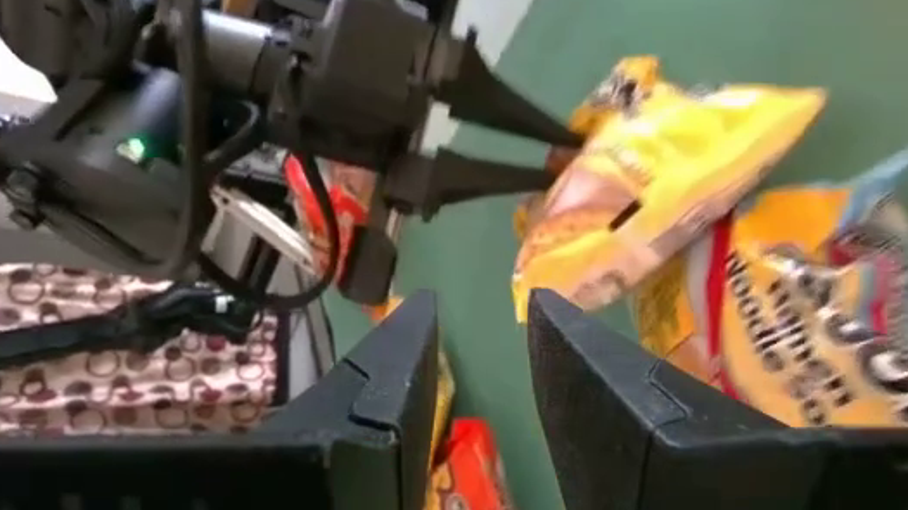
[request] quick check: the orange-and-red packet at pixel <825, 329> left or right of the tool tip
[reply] right
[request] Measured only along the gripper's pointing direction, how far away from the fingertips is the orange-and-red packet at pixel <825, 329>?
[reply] 4.0 centimetres
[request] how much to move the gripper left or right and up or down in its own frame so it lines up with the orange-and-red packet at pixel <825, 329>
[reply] right: 9.6 centimetres; down: 2.5 centimetres
